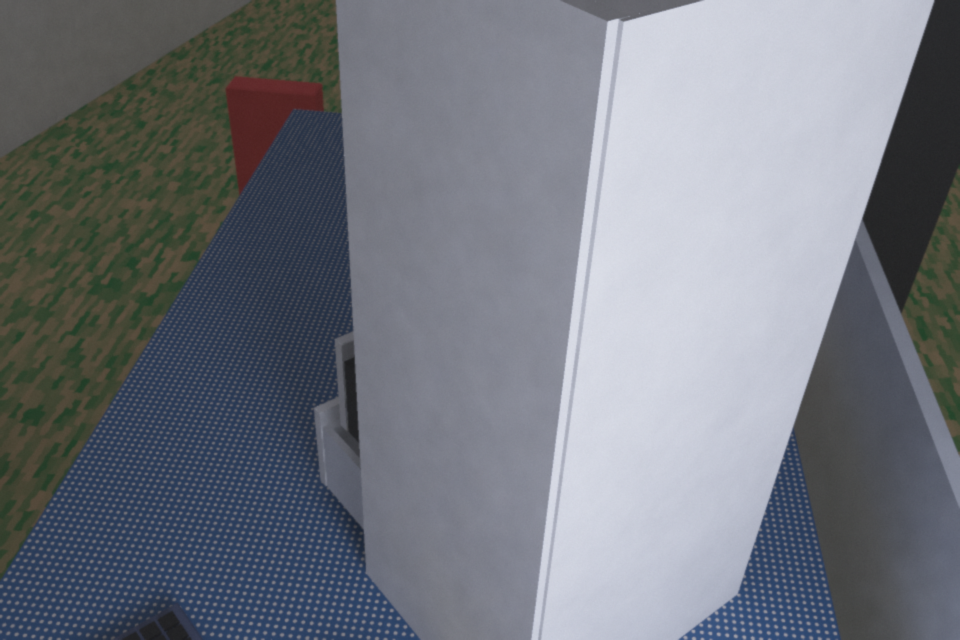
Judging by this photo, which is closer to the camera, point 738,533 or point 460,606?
point 460,606

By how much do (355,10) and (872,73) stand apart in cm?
34.3

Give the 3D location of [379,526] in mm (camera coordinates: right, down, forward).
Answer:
(-99, 203, 930)

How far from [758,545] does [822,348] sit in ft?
1.336

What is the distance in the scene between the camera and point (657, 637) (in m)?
0.920

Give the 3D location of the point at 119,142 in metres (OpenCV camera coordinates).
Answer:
(-1.316, -0.648, 3.459)

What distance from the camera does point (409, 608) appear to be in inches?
37.18

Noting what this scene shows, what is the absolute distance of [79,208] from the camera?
3.087 m

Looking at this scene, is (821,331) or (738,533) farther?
(738,533)

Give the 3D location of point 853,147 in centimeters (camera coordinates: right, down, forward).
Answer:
(26.0, -12.0, 65.8)

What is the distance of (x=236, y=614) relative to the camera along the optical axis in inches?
37.99

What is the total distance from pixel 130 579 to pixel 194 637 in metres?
0.117

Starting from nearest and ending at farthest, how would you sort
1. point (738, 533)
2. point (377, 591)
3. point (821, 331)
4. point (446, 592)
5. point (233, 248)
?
point (821, 331) < point (446, 592) < point (738, 533) < point (377, 591) < point (233, 248)

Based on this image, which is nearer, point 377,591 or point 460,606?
point 460,606

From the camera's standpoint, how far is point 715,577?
93.7 centimetres

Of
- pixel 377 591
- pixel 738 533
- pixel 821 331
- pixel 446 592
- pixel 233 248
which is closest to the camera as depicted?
pixel 821 331

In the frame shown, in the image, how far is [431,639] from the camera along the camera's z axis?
0.926 metres

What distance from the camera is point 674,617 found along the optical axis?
3.023 feet

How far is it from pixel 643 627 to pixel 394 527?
250 millimetres

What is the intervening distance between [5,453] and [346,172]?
6.093 feet

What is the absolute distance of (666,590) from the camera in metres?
0.870

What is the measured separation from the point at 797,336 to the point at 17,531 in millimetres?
1840

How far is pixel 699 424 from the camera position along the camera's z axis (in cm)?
73.1
